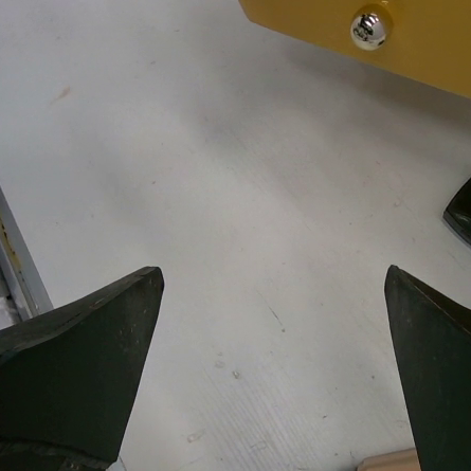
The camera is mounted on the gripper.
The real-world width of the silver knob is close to 2.0 centimeters.
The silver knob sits 22.1 centimeters from the camera.
